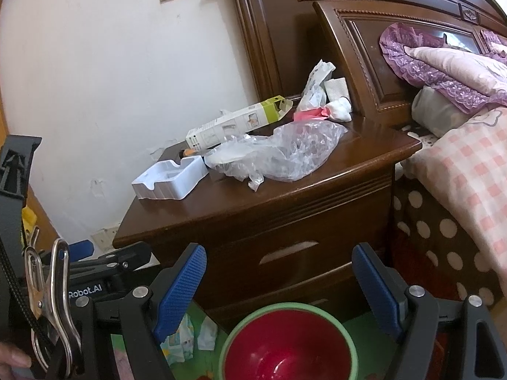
<question>If you measured the white plastic bag near (298,146) with a tape, what would you get along its longest side?</question>
<answer>Approximately 156 mm</answer>
<question>Work out whether the carved headboard near (264,1) or the white plastic bag near (298,146) is the more distant one.</question>
<answer>The carved headboard</answer>
